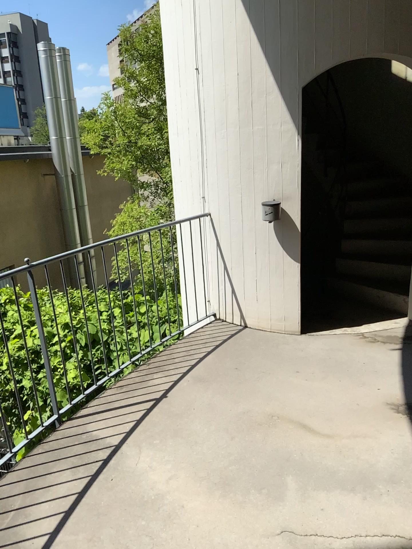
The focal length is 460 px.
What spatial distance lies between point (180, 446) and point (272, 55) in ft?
9.19

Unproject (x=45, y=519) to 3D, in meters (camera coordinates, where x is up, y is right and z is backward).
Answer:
(-1.15, -0.73, -2.09)

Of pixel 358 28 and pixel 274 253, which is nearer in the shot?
pixel 358 28

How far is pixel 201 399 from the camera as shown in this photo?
119 inches

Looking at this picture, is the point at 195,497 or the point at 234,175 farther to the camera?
the point at 234,175

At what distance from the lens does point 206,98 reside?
388 cm

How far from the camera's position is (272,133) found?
11.8 ft

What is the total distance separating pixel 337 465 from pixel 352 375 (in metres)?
0.98

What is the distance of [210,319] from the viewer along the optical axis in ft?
14.3

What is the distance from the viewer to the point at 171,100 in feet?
13.9

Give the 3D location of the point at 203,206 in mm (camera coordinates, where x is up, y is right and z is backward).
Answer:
(577, -11, -4215)

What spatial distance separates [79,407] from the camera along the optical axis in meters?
2.92

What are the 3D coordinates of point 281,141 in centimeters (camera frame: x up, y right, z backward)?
(99, 59, -357)

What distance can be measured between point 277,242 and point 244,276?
45 centimetres

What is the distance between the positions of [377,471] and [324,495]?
329mm

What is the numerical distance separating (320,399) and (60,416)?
5.38ft

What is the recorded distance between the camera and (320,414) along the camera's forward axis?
2.78 metres

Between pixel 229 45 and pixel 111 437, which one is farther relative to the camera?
pixel 229 45

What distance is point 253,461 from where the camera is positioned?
2.40m

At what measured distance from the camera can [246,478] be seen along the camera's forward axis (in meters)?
2.28

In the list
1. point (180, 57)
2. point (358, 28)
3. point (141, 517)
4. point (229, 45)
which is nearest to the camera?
point (141, 517)

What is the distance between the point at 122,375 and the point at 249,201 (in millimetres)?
1732

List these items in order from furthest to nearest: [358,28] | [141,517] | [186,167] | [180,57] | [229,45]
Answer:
[186,167] → [180,57] → [229,45] → [358,28] → [141,517]
